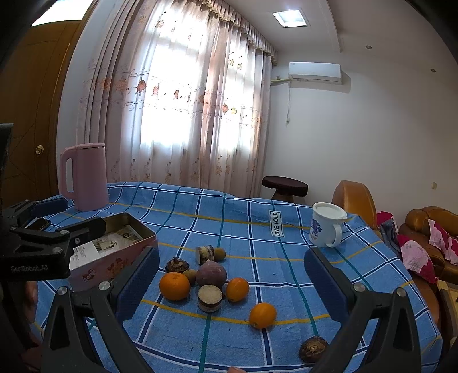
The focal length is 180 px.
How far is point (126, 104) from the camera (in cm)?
94.5
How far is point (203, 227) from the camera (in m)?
0.461
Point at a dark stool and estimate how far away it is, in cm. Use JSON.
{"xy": [286, 187], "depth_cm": 204.1}
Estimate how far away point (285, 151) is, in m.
2.501
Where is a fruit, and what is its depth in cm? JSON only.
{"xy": [263, 315], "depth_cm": 18.9}
